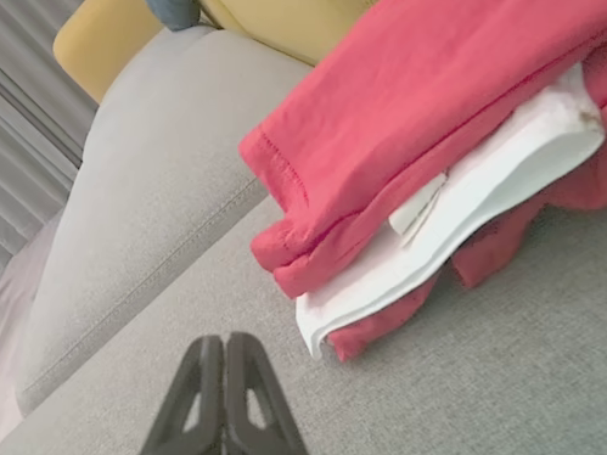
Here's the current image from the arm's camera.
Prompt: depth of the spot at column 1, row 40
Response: 3388mm, roughly.

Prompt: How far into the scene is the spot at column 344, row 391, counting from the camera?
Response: 226mm, roughly.

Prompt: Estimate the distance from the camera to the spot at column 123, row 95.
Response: I'd estimate 1836mm.

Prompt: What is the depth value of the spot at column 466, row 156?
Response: Around 217mm.

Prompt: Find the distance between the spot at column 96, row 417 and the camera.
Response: It's roughly 350mm from the lens.

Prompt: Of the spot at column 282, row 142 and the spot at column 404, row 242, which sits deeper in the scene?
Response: The spot at column 282, row 142 is further away.

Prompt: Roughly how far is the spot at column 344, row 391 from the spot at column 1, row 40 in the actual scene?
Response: About 3789mm apart.

